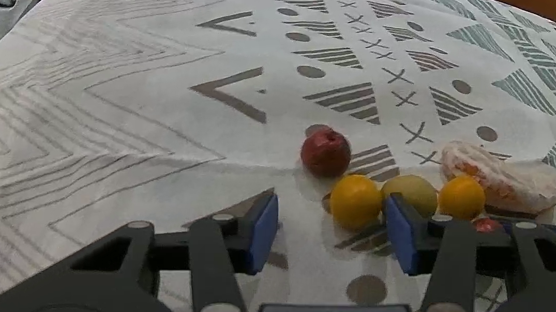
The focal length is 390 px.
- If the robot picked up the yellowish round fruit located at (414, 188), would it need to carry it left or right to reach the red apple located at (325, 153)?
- Left
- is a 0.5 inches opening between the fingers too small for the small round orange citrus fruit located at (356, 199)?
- Yes
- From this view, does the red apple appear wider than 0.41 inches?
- Yes
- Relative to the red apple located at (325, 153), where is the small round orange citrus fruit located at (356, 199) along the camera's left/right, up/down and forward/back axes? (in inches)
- Right 0.6 inches, down 0.7 inches, back 0.8 inches
